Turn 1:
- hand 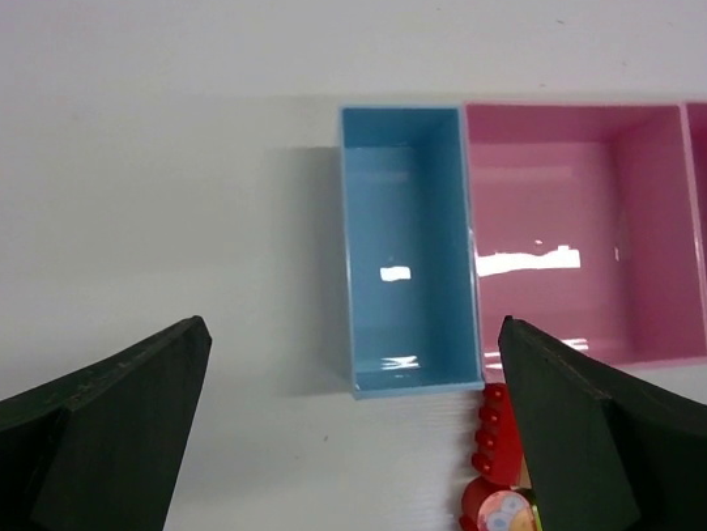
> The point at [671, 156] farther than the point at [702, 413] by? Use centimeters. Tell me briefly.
by 25.5 cm
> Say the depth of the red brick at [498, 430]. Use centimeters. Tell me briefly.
It's about 32.8 cm away.
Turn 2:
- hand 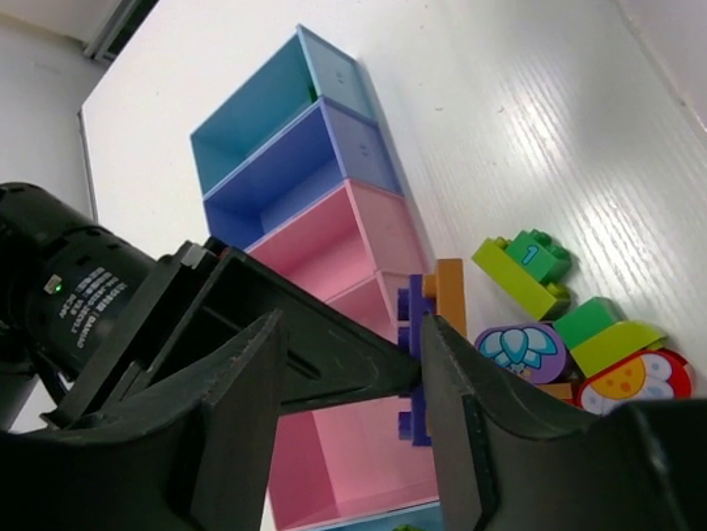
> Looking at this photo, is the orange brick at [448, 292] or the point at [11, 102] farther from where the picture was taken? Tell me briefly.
The point at [11, 102] is further away.
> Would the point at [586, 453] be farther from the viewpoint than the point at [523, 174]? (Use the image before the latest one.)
no
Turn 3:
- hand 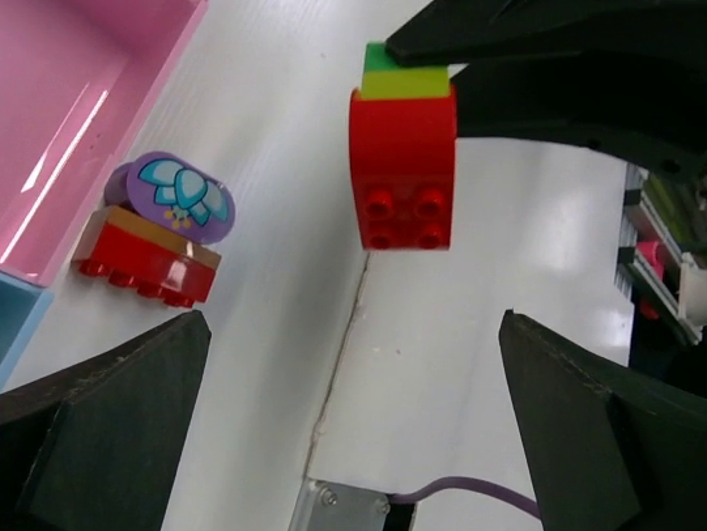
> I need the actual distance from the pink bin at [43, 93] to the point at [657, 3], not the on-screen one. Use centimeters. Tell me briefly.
27.0 cm
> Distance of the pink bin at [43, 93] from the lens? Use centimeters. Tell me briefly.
The pink bin at [43, 93] sits about 25.9 cm away.
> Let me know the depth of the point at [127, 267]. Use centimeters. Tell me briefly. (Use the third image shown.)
Approximately 25.7 cm.
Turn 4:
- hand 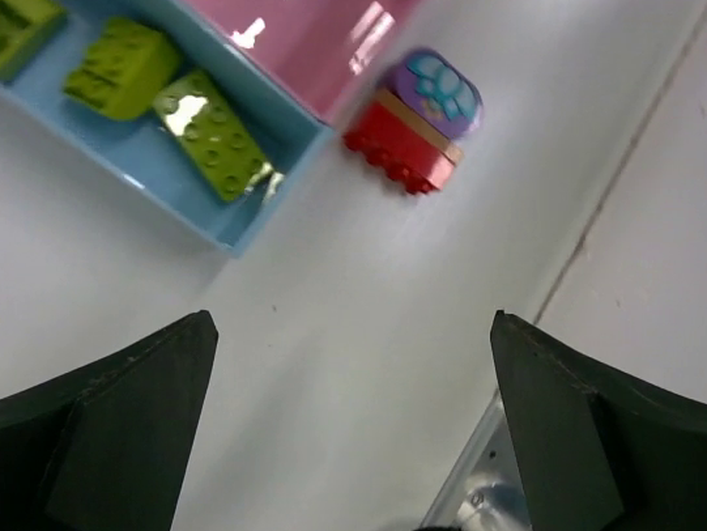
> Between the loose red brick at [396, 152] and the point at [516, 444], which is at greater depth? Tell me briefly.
The loose red brick at [396, 152] is farther.
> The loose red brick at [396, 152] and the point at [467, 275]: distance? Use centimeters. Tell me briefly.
approx 10.5 cm
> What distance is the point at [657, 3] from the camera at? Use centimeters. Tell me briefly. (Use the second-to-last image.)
It's about 15.4 cm away.
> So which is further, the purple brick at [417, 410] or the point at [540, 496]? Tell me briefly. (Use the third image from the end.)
The farther one is the purple brick at [417, 410].
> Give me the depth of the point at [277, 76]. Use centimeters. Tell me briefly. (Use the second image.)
It's roughly 46.4 cm from the lens.
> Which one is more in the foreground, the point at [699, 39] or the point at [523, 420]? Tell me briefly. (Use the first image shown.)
Looks like the point at [523, 420].
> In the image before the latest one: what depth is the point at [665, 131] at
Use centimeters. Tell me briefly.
Roughly 19.4 cm.
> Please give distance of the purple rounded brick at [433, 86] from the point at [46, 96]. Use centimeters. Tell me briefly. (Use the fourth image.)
~20.4 cm
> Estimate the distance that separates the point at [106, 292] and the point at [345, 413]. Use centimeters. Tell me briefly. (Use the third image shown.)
I'd say 19.3 cm.
